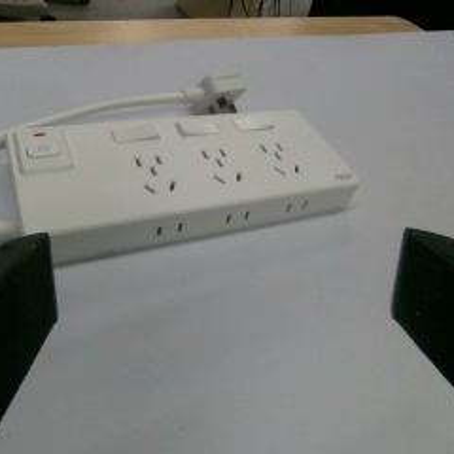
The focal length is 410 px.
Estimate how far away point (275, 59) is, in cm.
42.9
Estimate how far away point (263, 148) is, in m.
0.278
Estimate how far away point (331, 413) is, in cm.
19.1
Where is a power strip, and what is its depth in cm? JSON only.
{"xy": [144, 184], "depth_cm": 23.4}
